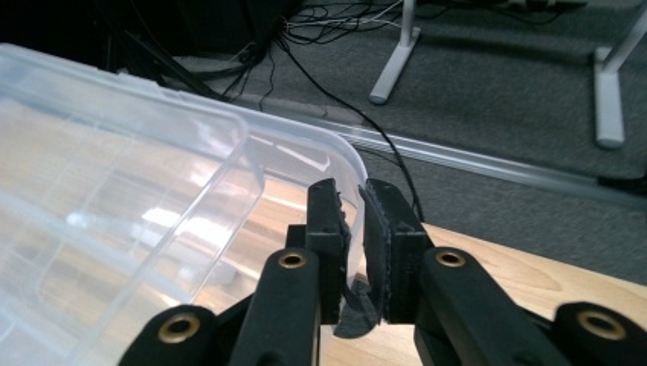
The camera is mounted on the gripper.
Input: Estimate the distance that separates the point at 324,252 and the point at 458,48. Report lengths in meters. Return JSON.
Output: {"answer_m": 1.604}
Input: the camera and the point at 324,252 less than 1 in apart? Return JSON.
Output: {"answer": false}
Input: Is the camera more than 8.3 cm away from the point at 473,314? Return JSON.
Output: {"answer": false}
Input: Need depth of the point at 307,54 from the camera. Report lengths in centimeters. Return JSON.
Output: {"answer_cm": 153.1}
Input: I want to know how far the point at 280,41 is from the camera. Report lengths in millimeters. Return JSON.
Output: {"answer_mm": 1590}
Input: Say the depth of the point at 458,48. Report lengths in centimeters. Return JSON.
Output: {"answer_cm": 144.0}
